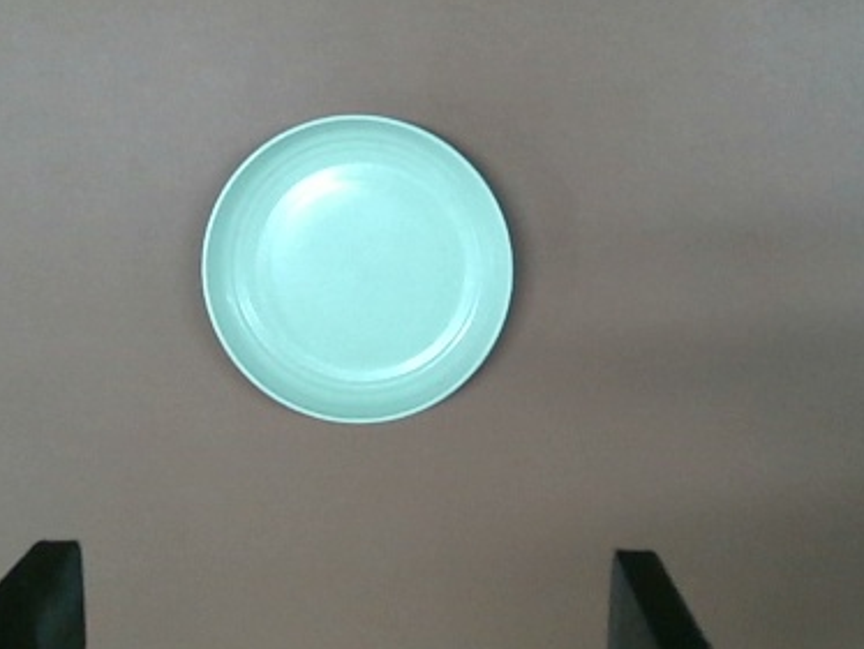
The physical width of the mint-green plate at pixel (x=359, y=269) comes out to 19.9 centimeters.
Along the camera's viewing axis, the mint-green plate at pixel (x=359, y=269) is 59.6 centimeters out.
